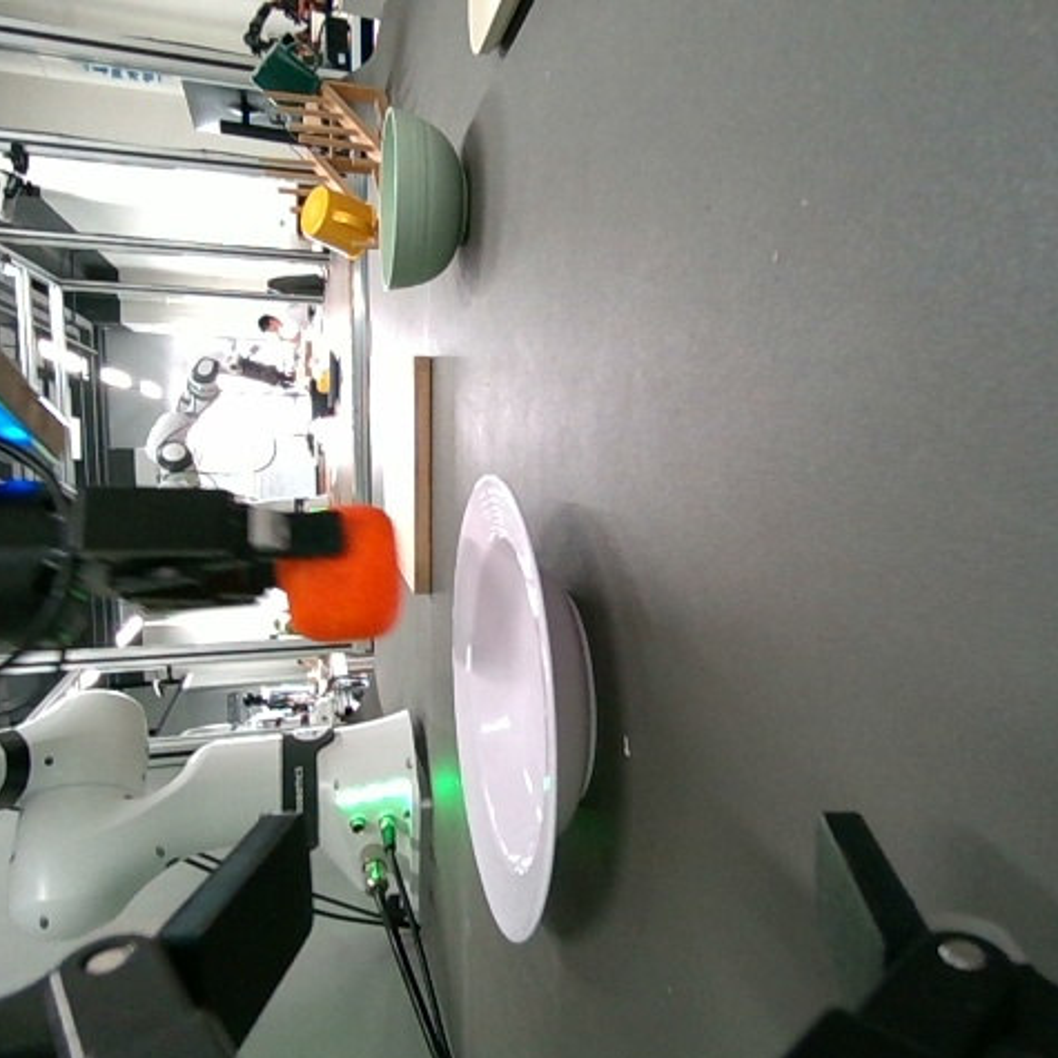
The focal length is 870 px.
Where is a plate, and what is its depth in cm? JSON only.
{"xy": [524, 702], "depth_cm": 46.1}
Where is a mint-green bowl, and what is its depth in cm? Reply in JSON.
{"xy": [422, 172], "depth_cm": 62.2}
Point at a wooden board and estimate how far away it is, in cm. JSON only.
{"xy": [410, 506], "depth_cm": 89.5}
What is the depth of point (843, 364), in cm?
20.6
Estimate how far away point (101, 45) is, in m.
1.373
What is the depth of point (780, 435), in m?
0.233
